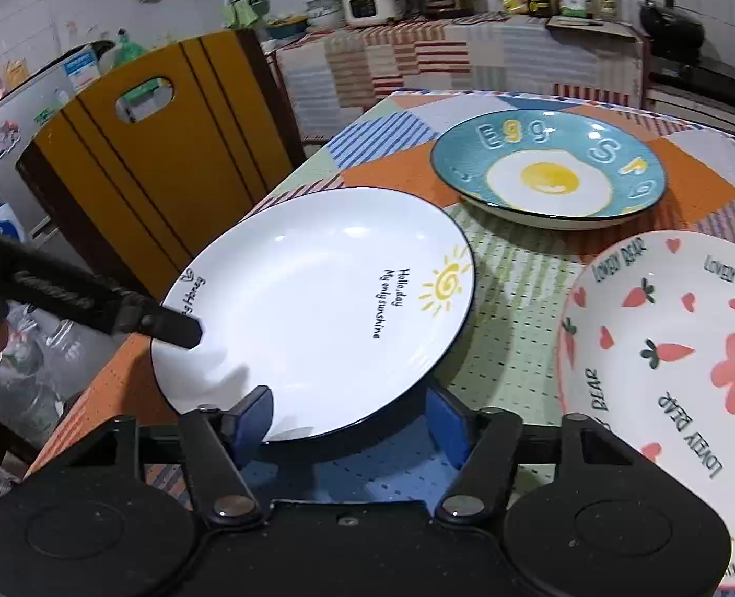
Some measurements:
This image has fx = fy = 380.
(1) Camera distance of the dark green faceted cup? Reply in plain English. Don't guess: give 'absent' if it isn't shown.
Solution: absent
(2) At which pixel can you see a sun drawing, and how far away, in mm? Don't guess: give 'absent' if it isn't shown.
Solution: (447, 280), 218 mm
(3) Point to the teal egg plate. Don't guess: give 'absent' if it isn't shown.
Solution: (547, 168)
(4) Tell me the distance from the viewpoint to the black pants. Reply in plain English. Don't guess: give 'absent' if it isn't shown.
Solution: absent
